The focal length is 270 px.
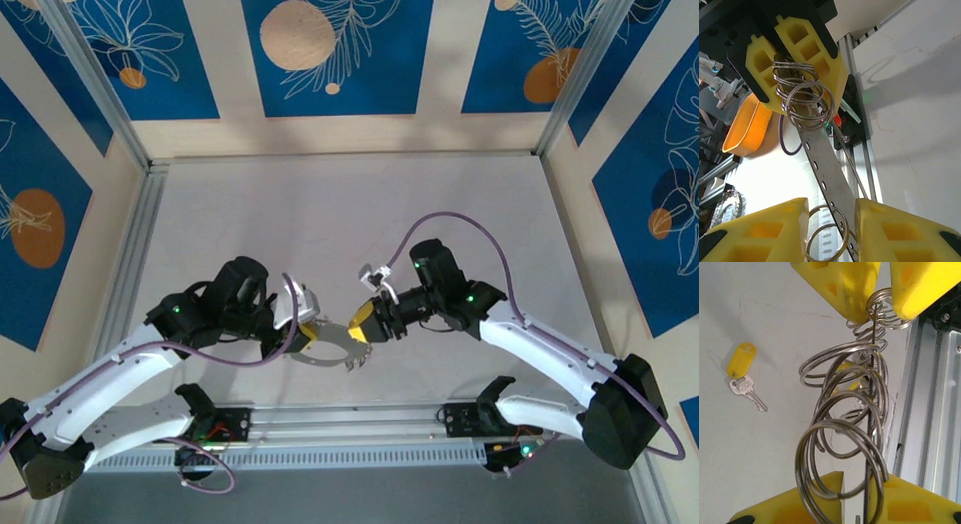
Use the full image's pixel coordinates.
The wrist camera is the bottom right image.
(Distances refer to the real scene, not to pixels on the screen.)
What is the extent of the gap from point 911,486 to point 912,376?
28.4 cm

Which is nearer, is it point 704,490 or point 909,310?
point 909,310

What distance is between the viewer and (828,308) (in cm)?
36.3

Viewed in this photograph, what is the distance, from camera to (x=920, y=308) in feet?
0.321

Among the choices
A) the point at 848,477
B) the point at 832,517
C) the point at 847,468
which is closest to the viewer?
the point at 832,517

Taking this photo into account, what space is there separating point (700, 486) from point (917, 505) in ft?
0.846

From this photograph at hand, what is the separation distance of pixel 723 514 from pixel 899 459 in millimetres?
190

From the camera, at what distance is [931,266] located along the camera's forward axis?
0.084 metres

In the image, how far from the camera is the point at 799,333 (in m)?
0.344

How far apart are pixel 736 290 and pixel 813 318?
0.351 feet

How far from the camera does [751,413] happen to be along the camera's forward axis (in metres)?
0.301

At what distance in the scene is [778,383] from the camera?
31.7 centimetres

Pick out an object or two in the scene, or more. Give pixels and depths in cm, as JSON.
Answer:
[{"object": "yellow-tag key", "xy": [742, 367], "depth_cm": 31.3}]

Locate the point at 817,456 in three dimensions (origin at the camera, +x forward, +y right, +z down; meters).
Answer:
(0.292, -0.013, 0.069)

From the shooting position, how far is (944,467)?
1.008 feet

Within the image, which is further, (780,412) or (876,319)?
(780,412)

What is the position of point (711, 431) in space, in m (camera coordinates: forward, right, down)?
(0.289, -0.123, 0.040)

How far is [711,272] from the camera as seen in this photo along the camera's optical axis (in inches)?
14.13
